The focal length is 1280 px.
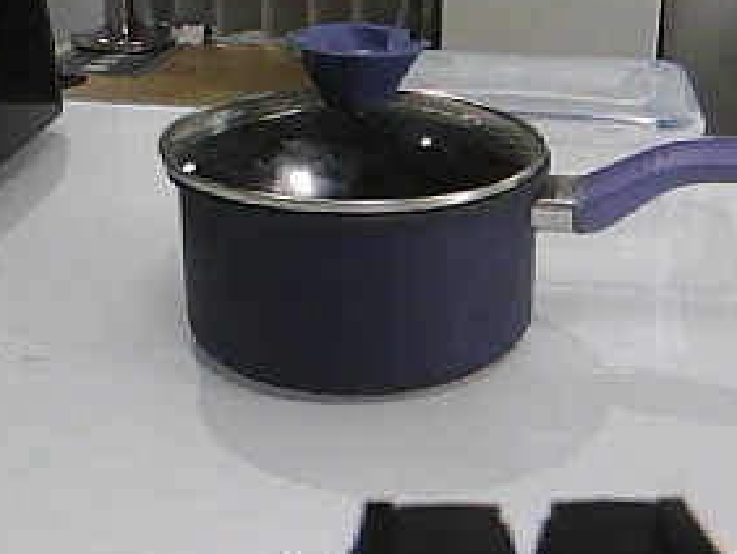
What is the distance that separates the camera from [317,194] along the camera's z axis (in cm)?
55.9

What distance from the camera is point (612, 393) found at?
0.557 m

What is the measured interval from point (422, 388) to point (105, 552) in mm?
159

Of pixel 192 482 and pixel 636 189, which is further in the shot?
pixel 636 189

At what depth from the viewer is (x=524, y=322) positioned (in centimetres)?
59.8

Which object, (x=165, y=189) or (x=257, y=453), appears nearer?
(x=257, y=453)

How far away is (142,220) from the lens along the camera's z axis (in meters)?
0.743

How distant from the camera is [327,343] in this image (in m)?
0.543

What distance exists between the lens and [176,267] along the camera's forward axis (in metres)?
0.682

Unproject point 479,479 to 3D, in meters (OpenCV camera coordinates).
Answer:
(0.043, 0.078, 0.495)

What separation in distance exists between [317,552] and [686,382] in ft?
0.660

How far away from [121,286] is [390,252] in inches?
7.59

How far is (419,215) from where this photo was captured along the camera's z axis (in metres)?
0.516

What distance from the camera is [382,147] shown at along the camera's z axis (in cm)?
58.3

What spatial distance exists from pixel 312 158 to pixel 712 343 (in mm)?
208

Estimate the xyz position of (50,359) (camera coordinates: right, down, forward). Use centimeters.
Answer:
(-13.9, 3.6, 59.1)

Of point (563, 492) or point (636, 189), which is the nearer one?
point (563, 492)

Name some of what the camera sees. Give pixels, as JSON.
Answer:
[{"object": "clear container", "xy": [552, 87]}]
